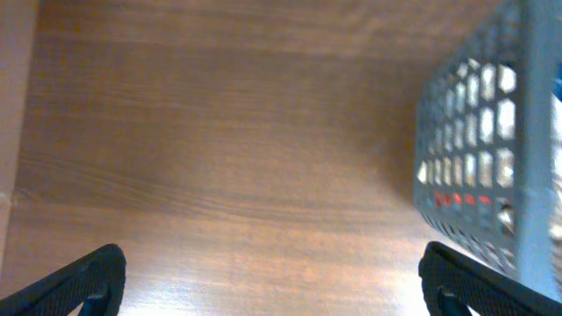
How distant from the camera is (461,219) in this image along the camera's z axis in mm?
261

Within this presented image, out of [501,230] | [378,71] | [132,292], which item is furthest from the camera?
[378,71]

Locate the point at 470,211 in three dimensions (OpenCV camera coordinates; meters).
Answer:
(0.162, 0.046, 0.243)

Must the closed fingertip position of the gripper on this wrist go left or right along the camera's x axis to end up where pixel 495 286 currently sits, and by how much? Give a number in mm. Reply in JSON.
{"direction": "right", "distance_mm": 47}

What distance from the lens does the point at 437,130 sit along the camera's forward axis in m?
0.34

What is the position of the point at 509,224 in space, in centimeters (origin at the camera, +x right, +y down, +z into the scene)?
(14.1, 4.1, 17.5)

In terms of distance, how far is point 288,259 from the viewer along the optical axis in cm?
43.6

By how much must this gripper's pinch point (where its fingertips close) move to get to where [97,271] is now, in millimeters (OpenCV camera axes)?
(-49, -3, -19)

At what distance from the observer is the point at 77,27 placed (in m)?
0.48

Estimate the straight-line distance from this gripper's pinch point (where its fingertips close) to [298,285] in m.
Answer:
0.37

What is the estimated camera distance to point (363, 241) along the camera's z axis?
1.413ft

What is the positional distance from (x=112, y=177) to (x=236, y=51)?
0.29m

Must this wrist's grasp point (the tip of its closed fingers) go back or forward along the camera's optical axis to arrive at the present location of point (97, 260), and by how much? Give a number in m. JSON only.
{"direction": "back", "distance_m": 0.020}

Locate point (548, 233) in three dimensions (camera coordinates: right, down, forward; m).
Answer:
(0.151, 0.042, 0.160)

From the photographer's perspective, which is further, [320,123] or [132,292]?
[320,123]

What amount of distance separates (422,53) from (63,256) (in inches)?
25.95

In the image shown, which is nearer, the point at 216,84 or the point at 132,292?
the point at 132,292

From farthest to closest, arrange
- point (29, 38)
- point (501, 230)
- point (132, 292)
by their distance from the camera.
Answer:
point (29, 38)
point (501, 230)
point (132, 292)

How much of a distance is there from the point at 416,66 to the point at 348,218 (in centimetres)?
25.9

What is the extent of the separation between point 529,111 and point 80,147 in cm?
56.7

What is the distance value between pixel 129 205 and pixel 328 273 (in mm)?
332

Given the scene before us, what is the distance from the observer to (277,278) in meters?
0.43

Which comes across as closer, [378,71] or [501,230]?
[501,230]

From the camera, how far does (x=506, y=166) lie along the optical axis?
0.612 feet

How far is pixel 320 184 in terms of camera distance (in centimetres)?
44.0

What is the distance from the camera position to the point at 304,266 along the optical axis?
0.43 meters

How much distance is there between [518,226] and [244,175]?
13.60 inches
